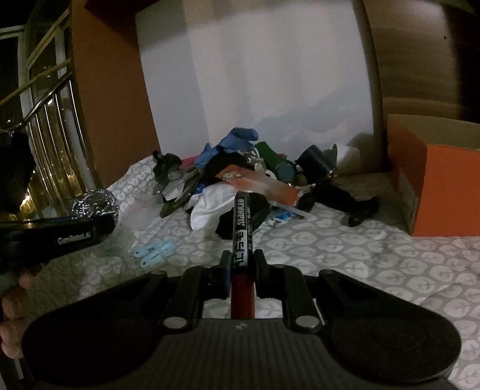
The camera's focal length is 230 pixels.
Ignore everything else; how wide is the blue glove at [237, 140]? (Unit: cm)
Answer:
roughly 3.7 cm
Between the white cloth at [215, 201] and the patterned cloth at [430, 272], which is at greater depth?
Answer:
The more distant is the white cloth.
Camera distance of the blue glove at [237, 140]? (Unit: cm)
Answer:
Looks like 35.4 cm.
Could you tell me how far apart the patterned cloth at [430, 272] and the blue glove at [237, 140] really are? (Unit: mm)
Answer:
It's about 322 mm.
